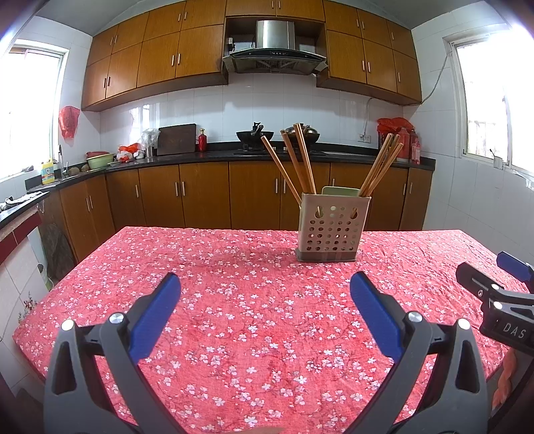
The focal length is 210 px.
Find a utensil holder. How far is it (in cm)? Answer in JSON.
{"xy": [330, 220], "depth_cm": 36.5}
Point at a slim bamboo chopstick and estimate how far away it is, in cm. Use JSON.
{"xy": [299, 134], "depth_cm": 28.6}
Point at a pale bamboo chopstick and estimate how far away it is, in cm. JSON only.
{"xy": [301, 177], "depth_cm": 33.3}
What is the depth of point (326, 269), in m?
0.37
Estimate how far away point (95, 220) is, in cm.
122.3
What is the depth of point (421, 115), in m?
1.50
